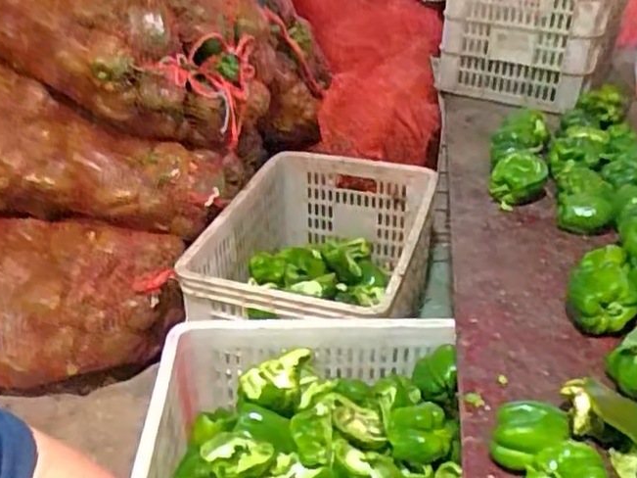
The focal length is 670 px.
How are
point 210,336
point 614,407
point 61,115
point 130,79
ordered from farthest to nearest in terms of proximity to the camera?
point 61,115
point 130,79
point 210,336
point 614,407

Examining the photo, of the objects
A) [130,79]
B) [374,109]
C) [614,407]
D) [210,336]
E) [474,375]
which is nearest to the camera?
[614,407]

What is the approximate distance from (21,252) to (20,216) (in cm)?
10.7

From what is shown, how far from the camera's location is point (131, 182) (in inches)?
47.14

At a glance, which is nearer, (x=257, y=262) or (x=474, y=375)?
(x=474, y=375)

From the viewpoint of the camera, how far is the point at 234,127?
1180mm

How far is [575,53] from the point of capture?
1.336 m

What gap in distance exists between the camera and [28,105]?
1272 millimetres

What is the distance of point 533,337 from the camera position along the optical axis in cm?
82.9

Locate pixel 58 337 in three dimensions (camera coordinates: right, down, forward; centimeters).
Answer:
(-44.3, 16.8, 113.4)

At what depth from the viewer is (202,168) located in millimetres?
1235

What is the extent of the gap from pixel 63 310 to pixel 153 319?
0.150m

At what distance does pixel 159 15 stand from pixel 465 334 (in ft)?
2.380

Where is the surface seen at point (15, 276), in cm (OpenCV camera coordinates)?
(-54.4, 6.8, 119.3)

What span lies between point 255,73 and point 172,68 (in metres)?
0.181

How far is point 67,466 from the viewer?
381 millimetres

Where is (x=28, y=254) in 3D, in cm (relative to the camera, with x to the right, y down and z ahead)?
(-52.8, 2.8, 121.3)

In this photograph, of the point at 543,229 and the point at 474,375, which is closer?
the point at 474,375

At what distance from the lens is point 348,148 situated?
1546 mm

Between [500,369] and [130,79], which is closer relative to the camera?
[500,369]

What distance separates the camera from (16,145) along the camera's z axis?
4.097ft

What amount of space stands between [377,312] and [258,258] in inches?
16.46

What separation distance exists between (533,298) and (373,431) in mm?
274
